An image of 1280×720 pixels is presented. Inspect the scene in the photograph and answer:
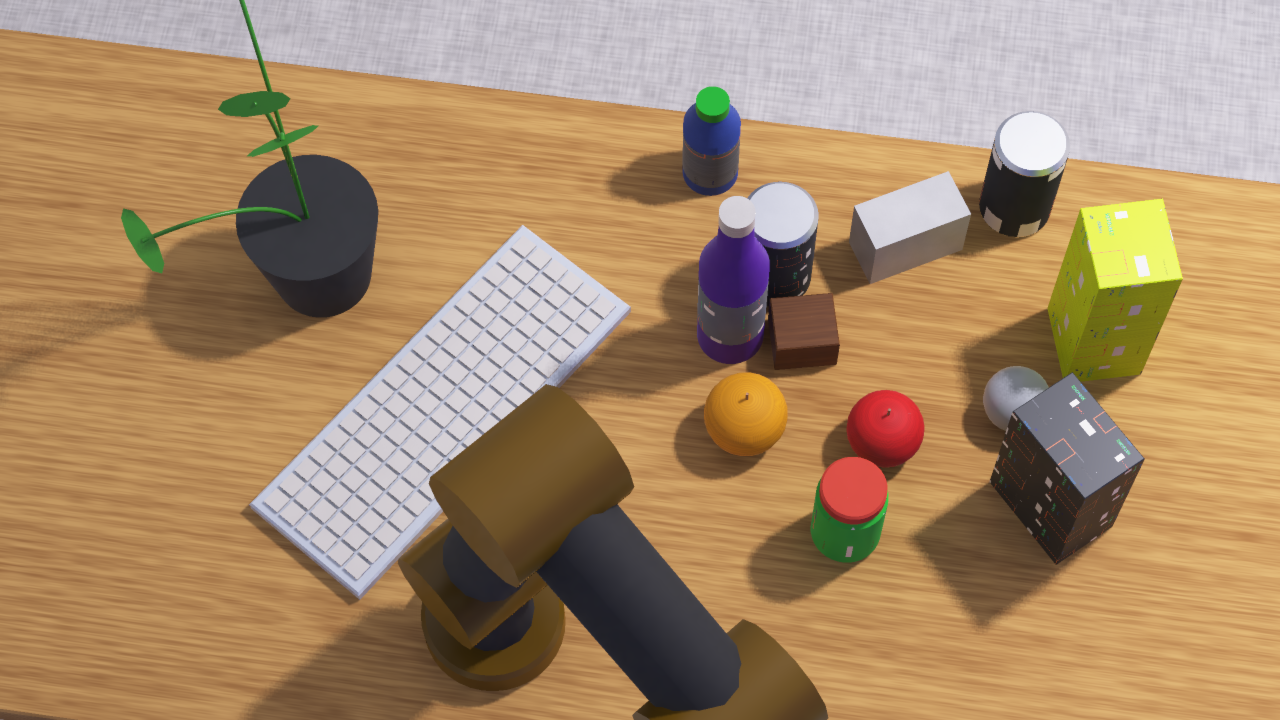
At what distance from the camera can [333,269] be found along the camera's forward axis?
2.055 m

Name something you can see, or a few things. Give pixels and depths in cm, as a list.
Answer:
- block (909, 227): 211.5 cm
- bottle (711, 143): 212.6 cm

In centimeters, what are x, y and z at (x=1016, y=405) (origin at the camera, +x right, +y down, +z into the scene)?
(32.5, 3.9, 206.0)

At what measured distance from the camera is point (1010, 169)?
208.3 centimetres

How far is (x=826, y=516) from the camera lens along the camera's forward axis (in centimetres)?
198.3

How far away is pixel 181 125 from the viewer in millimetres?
2246

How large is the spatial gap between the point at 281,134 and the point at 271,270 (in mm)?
189

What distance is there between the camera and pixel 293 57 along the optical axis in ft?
10.063

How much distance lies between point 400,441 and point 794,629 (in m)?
0.380

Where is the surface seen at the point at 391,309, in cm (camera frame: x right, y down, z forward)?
(-22.5, -4.6, 216.3)

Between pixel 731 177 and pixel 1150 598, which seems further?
pixel 731 177

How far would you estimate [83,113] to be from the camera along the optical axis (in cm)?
225.2

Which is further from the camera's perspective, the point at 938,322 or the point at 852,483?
the point at 938,322

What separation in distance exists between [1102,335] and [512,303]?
521 millimetres

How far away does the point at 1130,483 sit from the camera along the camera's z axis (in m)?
1.970

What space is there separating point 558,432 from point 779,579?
1.828 feet

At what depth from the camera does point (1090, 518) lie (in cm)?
198.5

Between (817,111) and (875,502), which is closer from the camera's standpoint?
(875,502)
